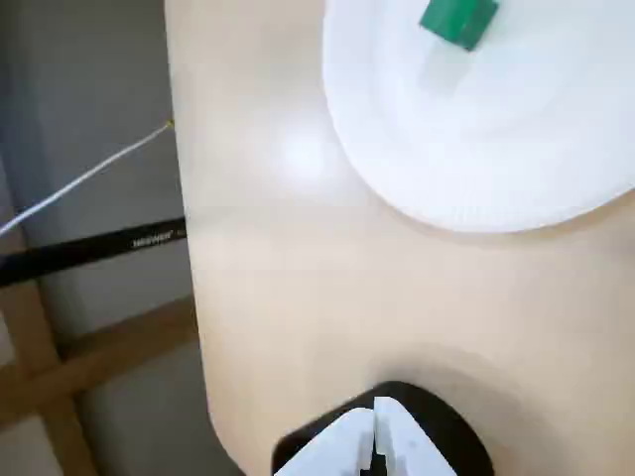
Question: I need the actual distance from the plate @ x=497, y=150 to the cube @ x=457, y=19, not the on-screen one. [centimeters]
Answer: About 6.1cm, straight-line.

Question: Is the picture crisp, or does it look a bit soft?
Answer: The picture looks a bit soft and blurry.

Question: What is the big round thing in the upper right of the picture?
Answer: It is a white plate.

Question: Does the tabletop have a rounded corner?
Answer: Yes, the tabletop has a rounded corner at the lower left.

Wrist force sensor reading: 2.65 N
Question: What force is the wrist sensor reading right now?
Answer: 2.65 N

